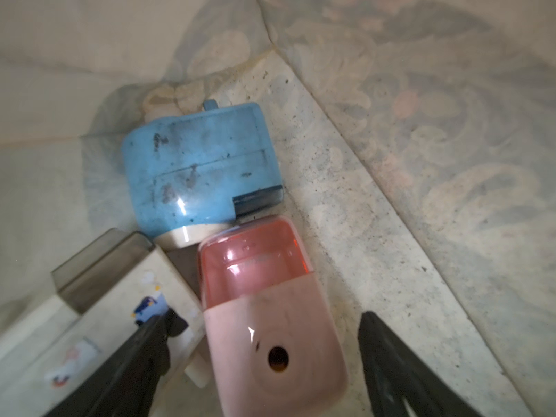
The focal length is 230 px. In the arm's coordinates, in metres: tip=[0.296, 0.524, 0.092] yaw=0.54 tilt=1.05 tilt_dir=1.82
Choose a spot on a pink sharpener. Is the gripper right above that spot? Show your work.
Pink sharpener: pixel (276, 352)
Where the gripper would land: (259, 332)
Offset right in the picture ≈ 0.008 m
Offset up in the picture ≈ -0.007 m
Picture right, in the arm's axes = (cos(yaw), sin(yaw)) = (cos(0.54), sin(0.54)) = (0.858, 0.514)
Picture up, in the arm's axes = (-sin(yaw), cos(yaw)) = (-0.514, 0.858)
Move = offset right * picture right + offset up * picture up = 0.008 * (0.858, 0.514) + (-0.007) * (-0.514, 0.858) = (0.010, -0.002) m
Target = tip + move = (0.296, 0.524) + (0.010, -0.002) = (0.306, 0.522) m
Distance to move = sqrt(0.010^2 + (-0.002)^2) = 0.010 m
Lined up (within 0.02 m)? 0.010 < 0.02, so yes
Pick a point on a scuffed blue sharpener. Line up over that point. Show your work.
Scuffed blue sharpener: pixel (202, 171)
Where the gripper would land: (259, 332)
Offset right in the picture ≈ -0.032 m
Offset up in the picture ≈ 0.068 m
Picture right, in the arm's axes = (cos(yaw), sin(yaw)) = (cos(0.54), sin(0.54)) = (0.858, 0.514)
Picture up, in the arm's axes = (-sin(yaw), cos(yaw)) = (-0.514, 0.858)
Move = offset right * picture right + offset up * picture up = -0.032 * (0.858, 0.514) + 0.068 * (-0.514, 0.858) = (-0.062, 0.042) m
Target = tip + move = (0.296, 0.524) + (-0.062, 0.042) = (0.234, 0.566) m
Distance to move = sqrt((-0.062)^2 + 0.042^2) = 0.075 m
Already lined up (within 0.02 m)? 0.075 >= 0.02, so no
